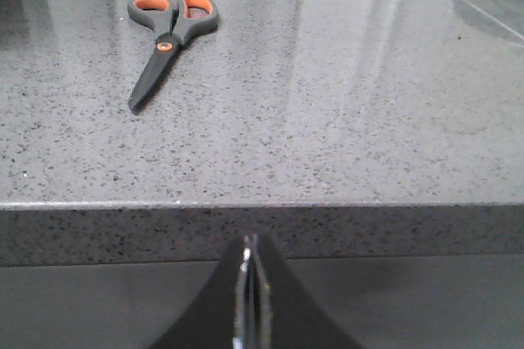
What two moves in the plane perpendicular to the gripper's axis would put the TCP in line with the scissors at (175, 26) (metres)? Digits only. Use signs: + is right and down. [-0.059, -0.044]
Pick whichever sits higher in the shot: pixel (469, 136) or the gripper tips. pixel (469, 136)
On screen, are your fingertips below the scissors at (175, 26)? yes
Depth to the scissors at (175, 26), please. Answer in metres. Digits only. 0.352
